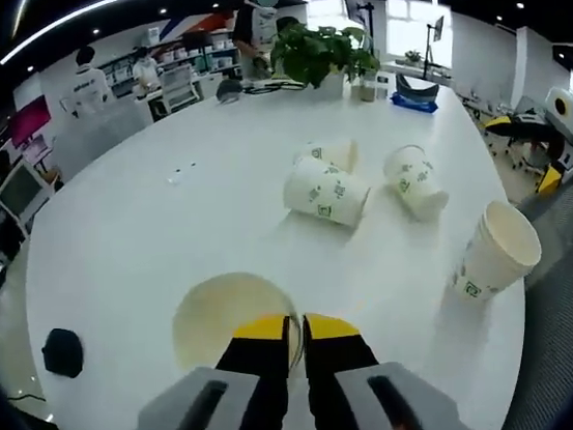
**Judging by depth only, is the spot at (223, 338) nearer to the viewer than the spot at (221, 239)?
(A) No (B) Yes**
B

**If I'm looking through this camera, how far away is the spot at (290, 169)?
(A) 1.180 m (B) 0.362 m (C) 2.131 m (D) 0.653 m**
B

**Looking at this photo, what's the depth of the spot at (311, 201)?
(A) 0.451 m (B) 0.236 m (C) 0.123 m (D) 0.064 m**
B

**Estimate the camera's range to the spot at (430, 344).
(A) 0.071 m (B) 0.141 m**
B

**What's the depth to the spot at (130, 219)?
(A) 0.545 m (B) 0.311 m**
B

